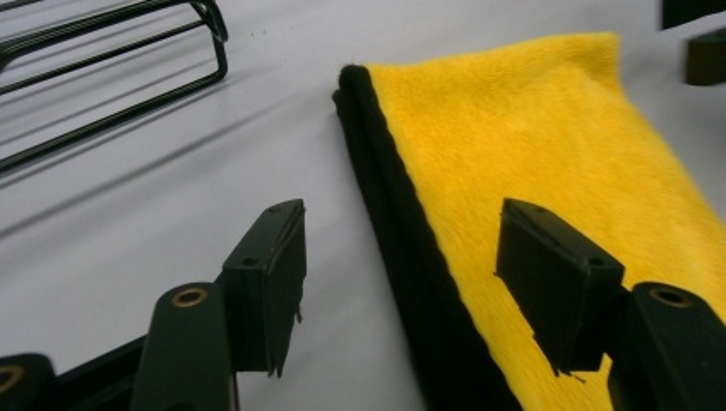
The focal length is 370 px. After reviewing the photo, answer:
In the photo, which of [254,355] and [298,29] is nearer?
[254,355]

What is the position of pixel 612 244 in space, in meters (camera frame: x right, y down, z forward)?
(0.106, 0.016, 0.158)

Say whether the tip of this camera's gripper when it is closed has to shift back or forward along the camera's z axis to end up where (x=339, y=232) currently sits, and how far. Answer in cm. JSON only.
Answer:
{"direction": "forward", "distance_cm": 3.6}

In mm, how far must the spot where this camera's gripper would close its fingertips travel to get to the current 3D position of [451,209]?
49

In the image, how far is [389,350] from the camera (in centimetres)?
13.2

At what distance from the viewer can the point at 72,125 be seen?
151 millimetres

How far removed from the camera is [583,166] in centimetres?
17.5

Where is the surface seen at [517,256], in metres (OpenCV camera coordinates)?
(0.038, 0.012, 0.092)

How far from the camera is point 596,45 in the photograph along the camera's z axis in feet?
0.645

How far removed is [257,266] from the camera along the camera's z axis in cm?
6.8

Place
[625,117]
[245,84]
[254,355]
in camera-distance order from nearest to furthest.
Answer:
[254,355] < [245,84] < [625,117]

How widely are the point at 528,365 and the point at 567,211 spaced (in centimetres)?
7.6

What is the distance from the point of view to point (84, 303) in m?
0.124

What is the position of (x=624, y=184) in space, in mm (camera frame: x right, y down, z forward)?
(122, -10, 173)

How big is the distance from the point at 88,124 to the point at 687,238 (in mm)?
261

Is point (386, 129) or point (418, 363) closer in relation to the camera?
point (418, 363)

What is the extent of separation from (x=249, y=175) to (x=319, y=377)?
0.272 feet

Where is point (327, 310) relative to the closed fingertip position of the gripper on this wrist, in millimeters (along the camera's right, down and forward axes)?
(-23, 31, 22)

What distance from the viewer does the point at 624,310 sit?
68 mm

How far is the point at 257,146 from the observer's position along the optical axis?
161 mm

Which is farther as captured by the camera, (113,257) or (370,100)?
(370,100)

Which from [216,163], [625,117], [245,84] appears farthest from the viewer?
[625,117]

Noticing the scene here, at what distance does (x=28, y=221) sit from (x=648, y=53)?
0.332m

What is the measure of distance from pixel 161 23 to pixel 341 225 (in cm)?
13.8

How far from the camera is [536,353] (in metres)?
0.118

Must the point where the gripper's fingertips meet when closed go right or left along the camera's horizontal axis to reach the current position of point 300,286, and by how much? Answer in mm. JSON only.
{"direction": "left", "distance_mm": 26}

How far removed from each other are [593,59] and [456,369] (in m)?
0.177
